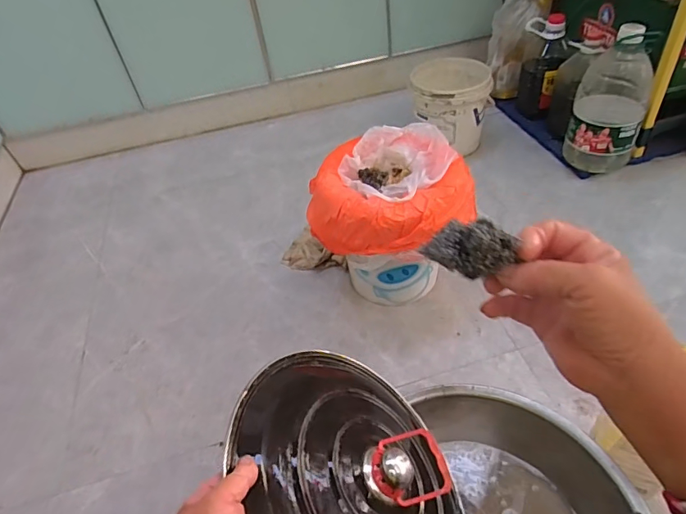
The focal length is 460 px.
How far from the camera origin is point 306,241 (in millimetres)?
1054

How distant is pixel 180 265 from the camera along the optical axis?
1.071 meters

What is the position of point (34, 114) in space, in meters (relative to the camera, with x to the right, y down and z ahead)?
(-0.881, -0.408, 1.342)

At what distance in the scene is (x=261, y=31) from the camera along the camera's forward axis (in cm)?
140.7

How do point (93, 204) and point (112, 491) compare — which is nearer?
point (112, 491)

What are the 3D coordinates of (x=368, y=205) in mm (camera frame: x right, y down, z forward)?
(40, -80, 718)

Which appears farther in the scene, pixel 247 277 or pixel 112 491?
pixel 247 277

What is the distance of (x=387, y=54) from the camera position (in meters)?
1.506

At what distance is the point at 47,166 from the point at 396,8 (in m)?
1.177

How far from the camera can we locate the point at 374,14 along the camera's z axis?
1.426 metres

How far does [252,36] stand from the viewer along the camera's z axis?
4.587 feet

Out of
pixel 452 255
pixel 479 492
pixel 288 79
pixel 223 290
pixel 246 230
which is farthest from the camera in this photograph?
pixel 288 79

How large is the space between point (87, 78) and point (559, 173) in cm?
133.3

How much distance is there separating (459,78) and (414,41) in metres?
0.309

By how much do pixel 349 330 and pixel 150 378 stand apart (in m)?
0.374

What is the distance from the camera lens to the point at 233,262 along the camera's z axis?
1065 mm

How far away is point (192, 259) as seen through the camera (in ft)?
3.550

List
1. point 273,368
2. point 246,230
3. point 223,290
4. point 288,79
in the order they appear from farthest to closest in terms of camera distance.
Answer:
point 288,79 → point 246,230 → point 223,290 → point 273,368

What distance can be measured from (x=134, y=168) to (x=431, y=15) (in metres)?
1.033

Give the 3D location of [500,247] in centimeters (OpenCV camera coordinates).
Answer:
(9.5, -0.6, 27.6)

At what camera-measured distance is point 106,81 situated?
136.0 cm

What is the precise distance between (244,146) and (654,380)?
1316 mm
